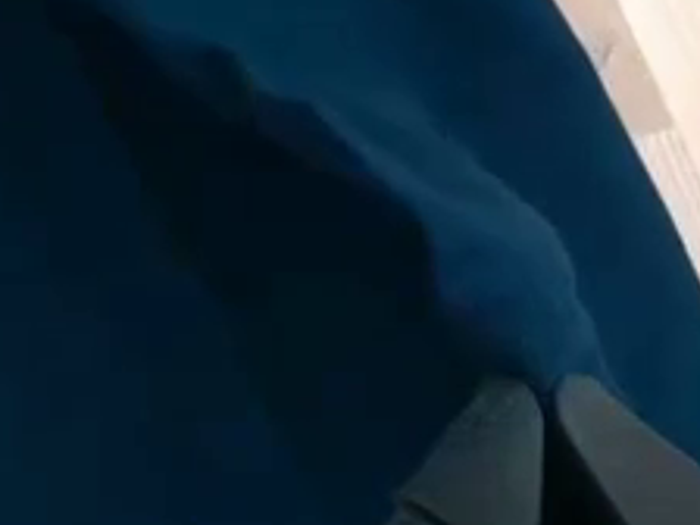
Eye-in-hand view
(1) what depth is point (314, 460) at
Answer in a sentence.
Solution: Measured from the camera, point (314, 460) is 24.1 centimeters away.
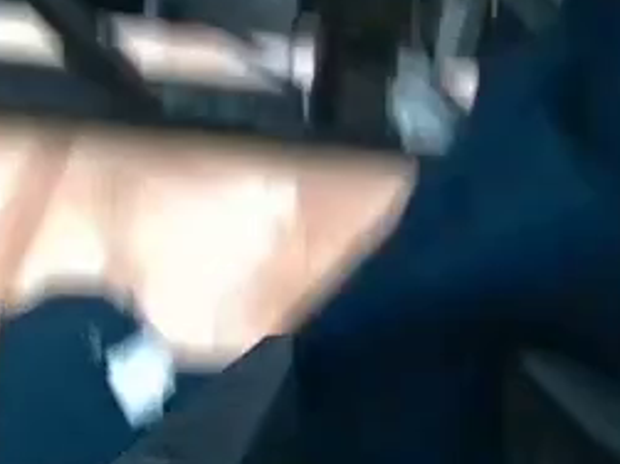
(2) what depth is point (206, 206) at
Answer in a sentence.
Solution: Measured from the camera, point (206, 206) is 44.6 centimeters away.
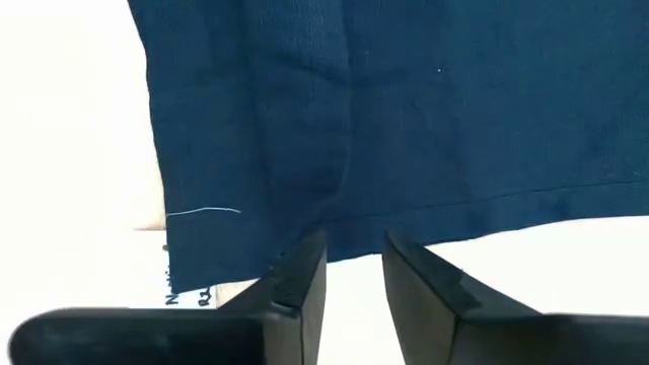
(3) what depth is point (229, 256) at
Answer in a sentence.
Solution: Measured from the camera, point (229, 256) is 13.2 centimeters away.
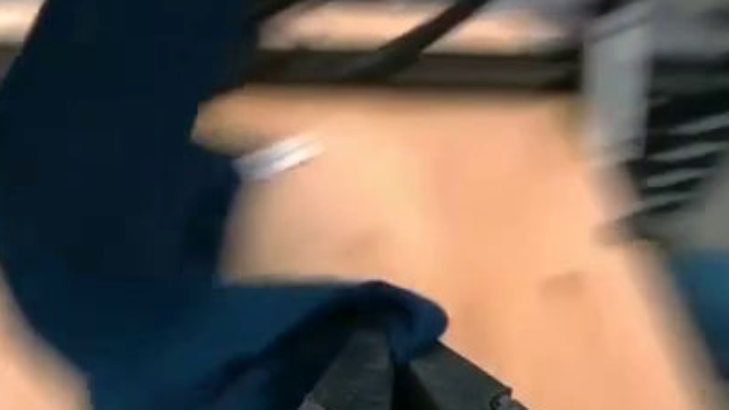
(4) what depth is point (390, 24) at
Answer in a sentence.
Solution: Measured from the camera, point (390, 24) is 76.3 centimeters away.
